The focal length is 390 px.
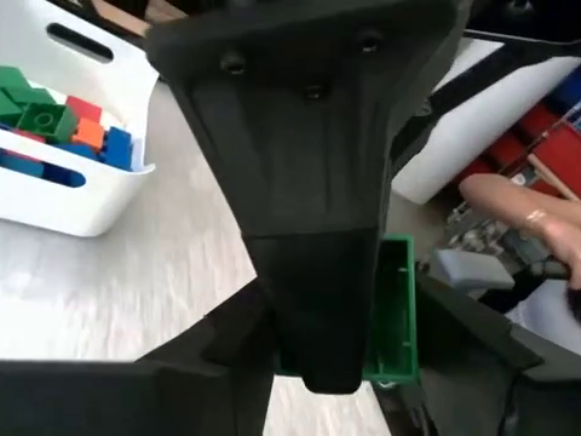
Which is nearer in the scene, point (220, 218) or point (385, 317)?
point (385, 317)

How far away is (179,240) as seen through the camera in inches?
14.44

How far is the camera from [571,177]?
76.20 inches

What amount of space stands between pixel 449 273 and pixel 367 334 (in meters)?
0.879

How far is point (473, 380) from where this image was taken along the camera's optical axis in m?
0.069

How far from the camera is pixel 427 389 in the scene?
91mm

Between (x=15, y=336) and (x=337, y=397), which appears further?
(x=337, y=397)

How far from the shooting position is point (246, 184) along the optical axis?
2.65 inches

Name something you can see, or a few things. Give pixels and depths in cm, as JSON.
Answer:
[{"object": "green bar", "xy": [386, 361], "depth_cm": 9.3}, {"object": "longer bar", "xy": [393, 303], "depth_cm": 9.5}]

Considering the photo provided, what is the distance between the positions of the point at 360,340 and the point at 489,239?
2242 millimetres

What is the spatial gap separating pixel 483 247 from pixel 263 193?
2.277 metres

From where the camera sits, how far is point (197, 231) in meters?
0.390

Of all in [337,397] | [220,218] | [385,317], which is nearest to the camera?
[385,317]

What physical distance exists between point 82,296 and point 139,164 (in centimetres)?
11.1

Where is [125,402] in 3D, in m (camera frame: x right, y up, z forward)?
(-0.015, -0.017, 0.037)

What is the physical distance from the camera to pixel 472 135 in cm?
279.4

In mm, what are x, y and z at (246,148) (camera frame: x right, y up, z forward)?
(-7, 11, 64)

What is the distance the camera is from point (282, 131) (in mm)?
62
